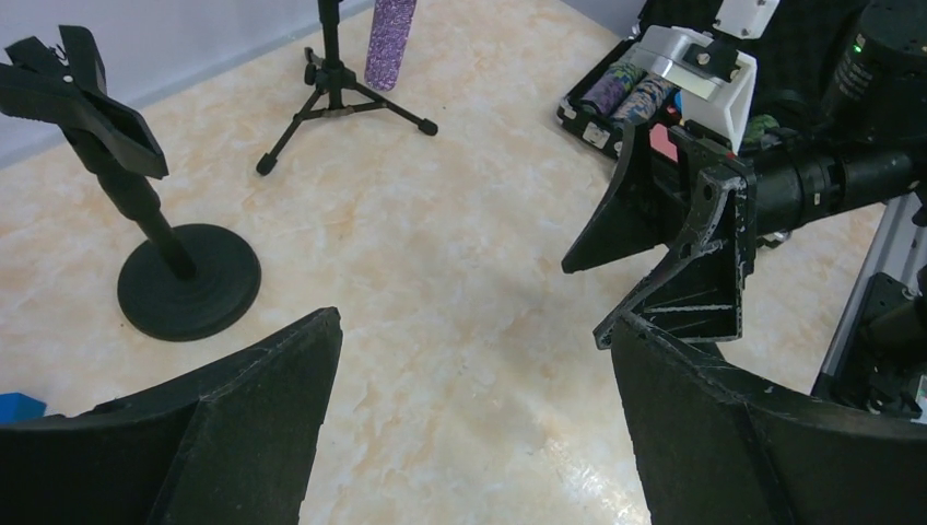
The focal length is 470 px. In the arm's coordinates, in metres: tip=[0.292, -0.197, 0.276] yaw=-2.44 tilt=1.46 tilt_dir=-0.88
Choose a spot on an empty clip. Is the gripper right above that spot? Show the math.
Empty clip: at (82, 100)
Where the gripper would land: (425, 473)
Gap right in the picture: about -0.180 m
Gap up in the picture: about 0.117 m
Picture right, in the arm's axes = (cos(yaw), sin(yaw)) = (cos(-2.44), sin(-2.44)) = (-0.764, -0.645)
Picture up, in the arm's axes = (-sin(yaw), cos(yaw)) = (0.645, -0.764)
Move = gap right * picture right + gap up * picture up = -0.180 * (-0.764, -0.645) + 0.117 * (0.645, -0.764) = (0.213, 0.027) m
Goal = tip + move = (0.292, -0.197) + (0.213, 0.027) = (0.505, -0.170) m
Length of the move = sqrt(0.213^2 + 0.027^2) = 0.215 m
Lined up (within 0.02 m)? 0.215 >= 0.02, so no
